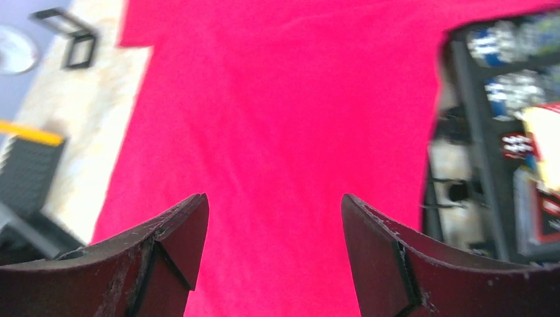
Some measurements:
What is the depth value of the spot at (428, 103)?
28.9 cm

I'm trying to tell which is farther from the camera, the spot at (82, 43) or the spot at (102, 190).
the spot at (82, 43)

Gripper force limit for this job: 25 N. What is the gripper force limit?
The gripper force limit is 25 N.

Which would the camera see as farther away: the spot at (106, 291) or the spot at (277, 152)?
the spot at (277, 152)

How far into the scene is the spot at (119, 104), counting from the camera?
49.4 cm

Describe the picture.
A large bright pinkish-red cloth is spread out beneath two black gripper fingers, with a dark tray or bin of blurry items on the right and other dark objects on the left.

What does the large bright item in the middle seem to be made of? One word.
Fabric

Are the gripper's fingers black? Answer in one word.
Yes

